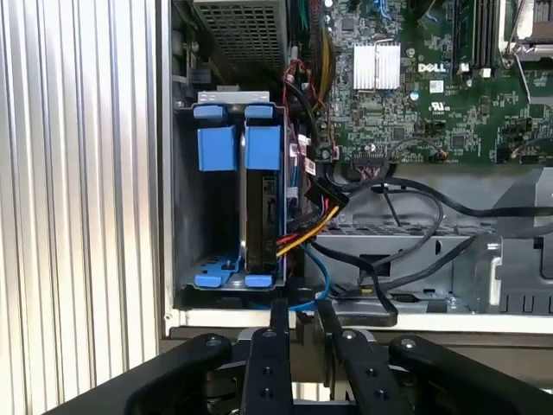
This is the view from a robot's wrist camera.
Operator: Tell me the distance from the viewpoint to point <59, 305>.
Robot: 15.4 in
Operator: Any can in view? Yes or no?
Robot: no
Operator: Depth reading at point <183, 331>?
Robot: 8.1 in
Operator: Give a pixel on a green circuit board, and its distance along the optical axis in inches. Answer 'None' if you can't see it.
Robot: <415, 104>, 13.2 in
